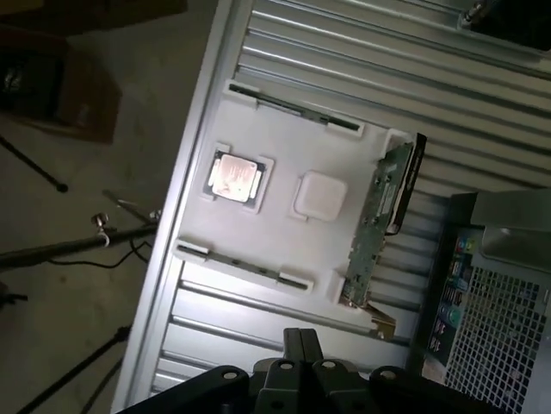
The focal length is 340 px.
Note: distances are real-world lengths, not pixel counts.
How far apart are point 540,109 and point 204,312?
42.4cm

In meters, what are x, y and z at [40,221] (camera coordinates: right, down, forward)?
(-0.852, 0.037, 1.221)

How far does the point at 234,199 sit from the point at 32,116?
89.3 centimetres

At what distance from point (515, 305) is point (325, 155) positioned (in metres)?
0.21

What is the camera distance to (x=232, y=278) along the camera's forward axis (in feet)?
1.20

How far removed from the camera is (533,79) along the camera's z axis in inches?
14.24

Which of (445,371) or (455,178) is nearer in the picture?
(445,371)

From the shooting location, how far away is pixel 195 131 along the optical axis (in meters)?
0.36

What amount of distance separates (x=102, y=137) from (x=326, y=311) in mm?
1089

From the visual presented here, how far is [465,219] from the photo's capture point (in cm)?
31.6

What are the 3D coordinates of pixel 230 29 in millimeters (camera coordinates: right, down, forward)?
(-48, -197, 366)

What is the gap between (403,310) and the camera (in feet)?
1.20

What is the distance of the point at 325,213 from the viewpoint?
0.704 ft

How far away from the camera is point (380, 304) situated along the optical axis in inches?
14.40

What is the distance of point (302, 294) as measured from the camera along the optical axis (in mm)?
351

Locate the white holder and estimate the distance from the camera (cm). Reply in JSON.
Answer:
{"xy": [284, 234], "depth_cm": 35.5}

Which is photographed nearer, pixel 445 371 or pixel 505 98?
pixel 445 371
